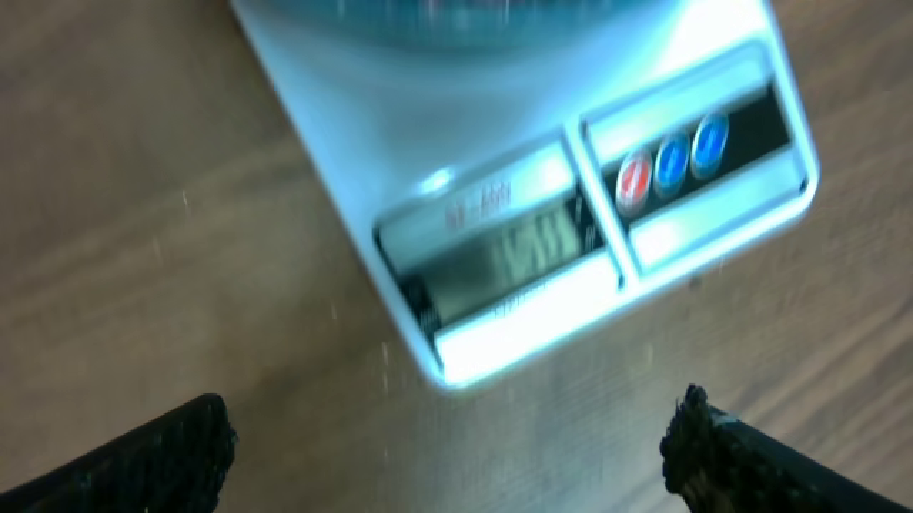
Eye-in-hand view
Question: Give the horizontal offset in the image from the fingertips to the scale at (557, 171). [m] Tell me briefly.
Answer: Around 0.032m to the right.

Question: What is the remaining forward travel for the fingers to reach the scale, in m? Tell me briefly.
Answer: Looks like 0.075m.

Question: how far is the scale off the gripper line vertically in the hand cam
[m] Tell me briefly.
Answer: Move 0.032m up.

